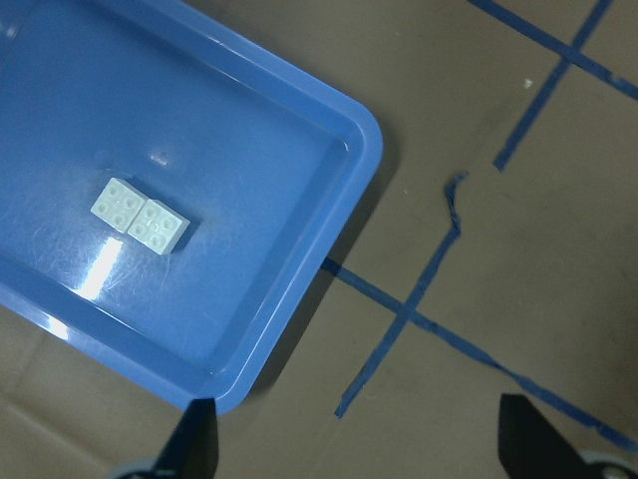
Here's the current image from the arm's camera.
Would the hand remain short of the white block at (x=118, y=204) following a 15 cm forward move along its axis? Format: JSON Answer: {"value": true}
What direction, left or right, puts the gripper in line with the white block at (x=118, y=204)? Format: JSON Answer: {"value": "left"}
